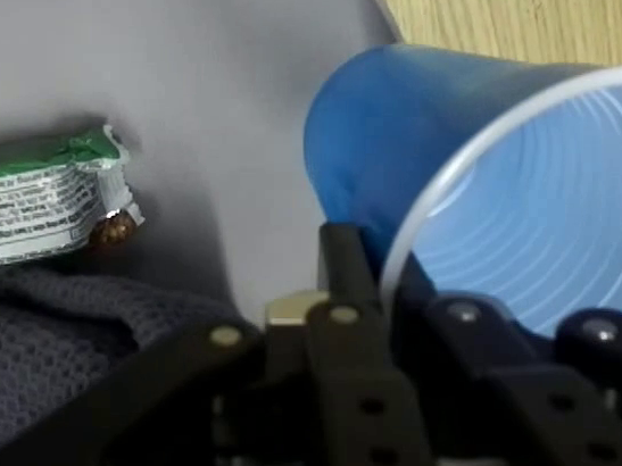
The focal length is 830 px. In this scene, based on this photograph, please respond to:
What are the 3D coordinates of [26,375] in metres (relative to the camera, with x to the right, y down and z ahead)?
(-0.091, 0.046, 0.260)

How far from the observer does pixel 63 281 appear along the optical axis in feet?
0.89

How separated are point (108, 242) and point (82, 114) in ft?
0.16

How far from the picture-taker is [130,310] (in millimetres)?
250

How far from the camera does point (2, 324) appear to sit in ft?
0.88

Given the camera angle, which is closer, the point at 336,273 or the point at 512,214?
the point at 336,273

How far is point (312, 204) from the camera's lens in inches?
13.09

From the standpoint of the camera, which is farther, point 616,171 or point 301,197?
point 301,197

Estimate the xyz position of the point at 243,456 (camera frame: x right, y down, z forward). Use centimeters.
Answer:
(-1.0, 3.3, 12.5)

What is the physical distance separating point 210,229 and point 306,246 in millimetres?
41

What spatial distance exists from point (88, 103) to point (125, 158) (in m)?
0.02

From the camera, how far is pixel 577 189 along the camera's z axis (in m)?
0.23

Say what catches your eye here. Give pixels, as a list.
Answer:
- blue cup [395,118]

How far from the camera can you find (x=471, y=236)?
0.25 m

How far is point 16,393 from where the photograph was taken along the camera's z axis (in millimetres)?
261

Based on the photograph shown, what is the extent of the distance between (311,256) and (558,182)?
0.13 meters

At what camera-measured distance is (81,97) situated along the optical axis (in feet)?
0.94

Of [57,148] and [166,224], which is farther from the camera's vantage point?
[166,224]
